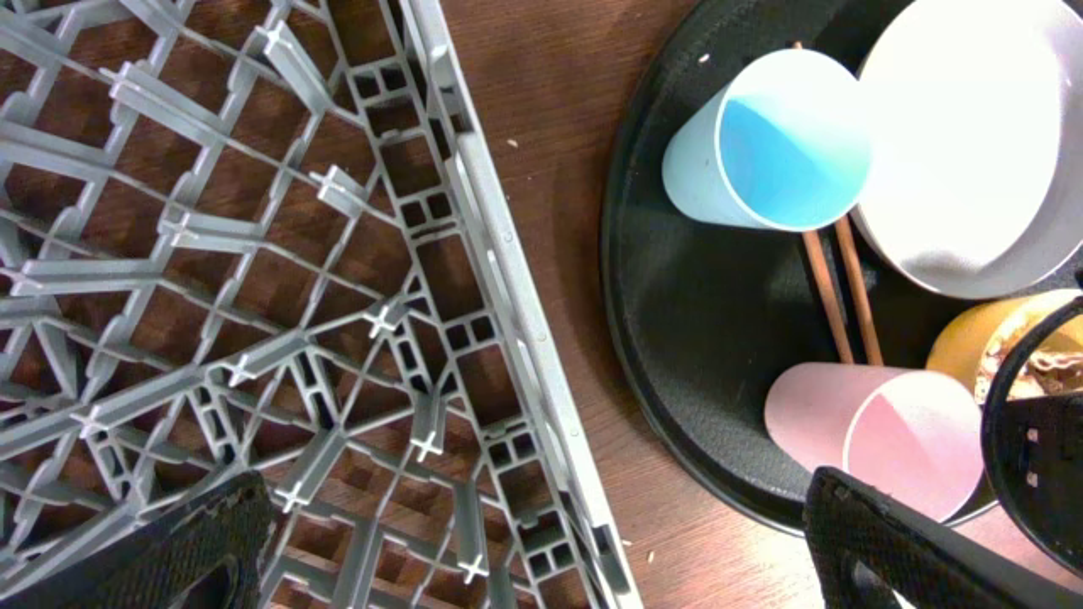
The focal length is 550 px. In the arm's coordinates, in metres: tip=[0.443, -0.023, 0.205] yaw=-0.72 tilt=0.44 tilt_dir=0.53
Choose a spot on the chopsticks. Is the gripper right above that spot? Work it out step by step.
Chopsticks: pixel (828, 296)
Going straight down, the gripper lands at: (484, 351)
Error right in the image ≈ 0.208 m
Error up in the image ≈ 0.031 m
Image right, in the arm's axes = (cos(yaw), sin(yaw)) = (cos(-0.72), sin(-0.72)) = (0.752, -0.659)
Image up, in the arm's axes = (-sin(yaw), cos(yaw)) = (0.659, 0.752)
Move = error right × image right + error up × image up = 0.208 × (0.752, -0.659) + 0.031 × (0.659, 0.752) = (0.177, -0.114) m
Target = tip + move = (0.443, -0.023) + (0.177, -0.114) = (0.620, -0.137) m
Distance to move = √(0.177² + (-0.114)²) = 0.211 m
Lined up (within 0.02 m)? 0.211 ≥ 0.02, so no
